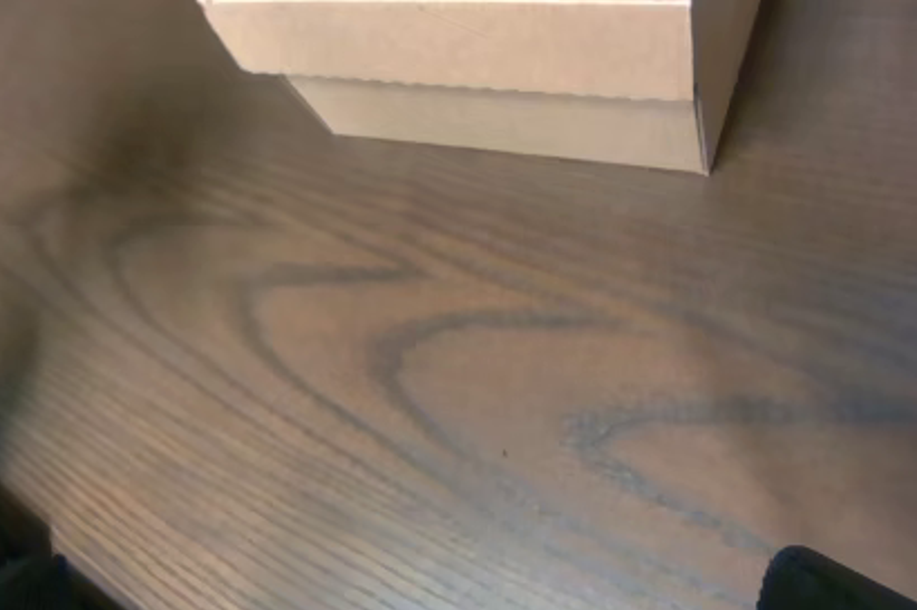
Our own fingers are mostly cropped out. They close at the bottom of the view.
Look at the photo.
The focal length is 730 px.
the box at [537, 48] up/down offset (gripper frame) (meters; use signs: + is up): +0.059
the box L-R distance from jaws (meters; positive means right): +0.041
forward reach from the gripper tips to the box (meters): 0.188
